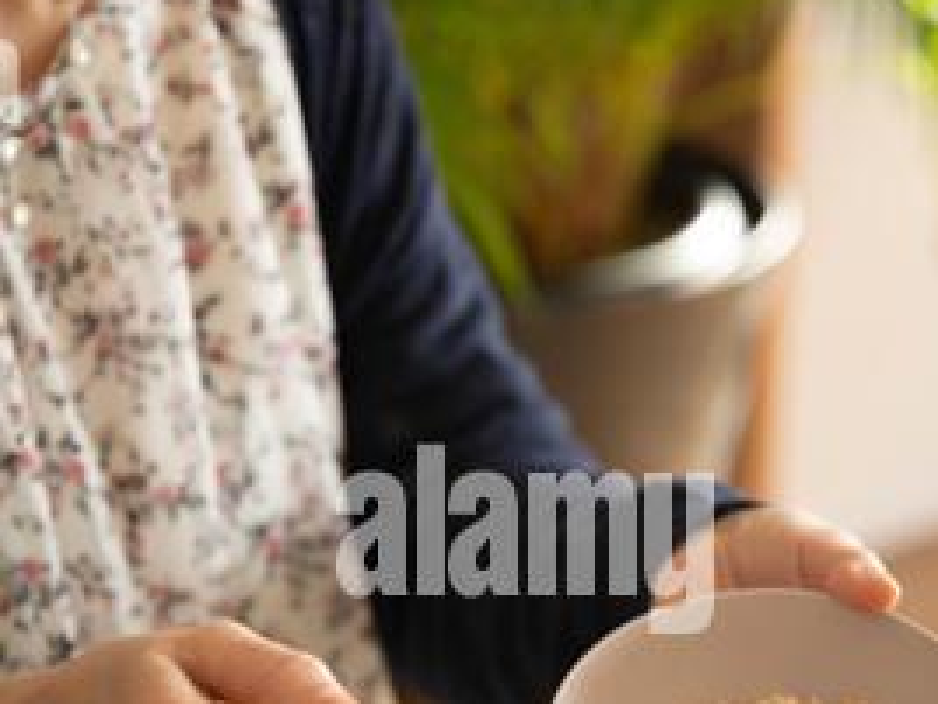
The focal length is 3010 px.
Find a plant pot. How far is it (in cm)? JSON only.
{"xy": [670, 323], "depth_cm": 162.8}
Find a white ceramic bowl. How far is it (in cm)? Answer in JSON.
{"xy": [768, 670], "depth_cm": 103.9}
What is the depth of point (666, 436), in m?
1.685
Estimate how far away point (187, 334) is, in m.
1.090
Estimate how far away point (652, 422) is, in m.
1.670
